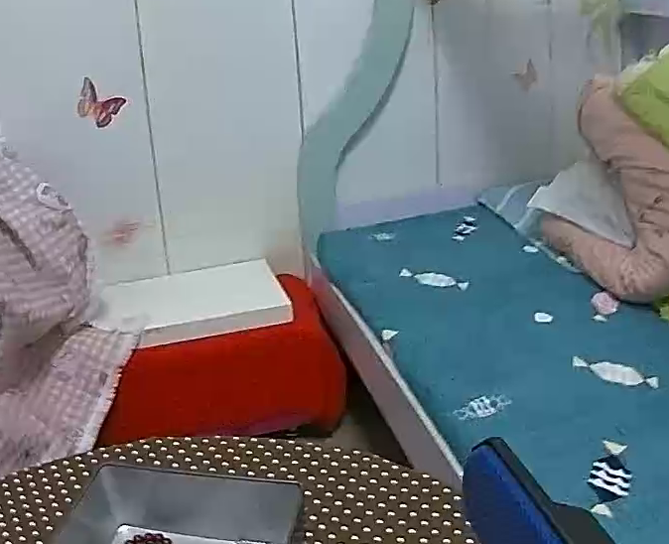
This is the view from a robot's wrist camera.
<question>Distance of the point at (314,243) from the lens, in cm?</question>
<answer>167 cm.</answer>
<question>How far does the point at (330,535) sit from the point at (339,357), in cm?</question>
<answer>116 cm.</answer>
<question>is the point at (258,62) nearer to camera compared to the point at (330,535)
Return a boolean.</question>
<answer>False</answer>
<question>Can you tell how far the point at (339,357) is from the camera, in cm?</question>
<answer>156 cm.</answer>
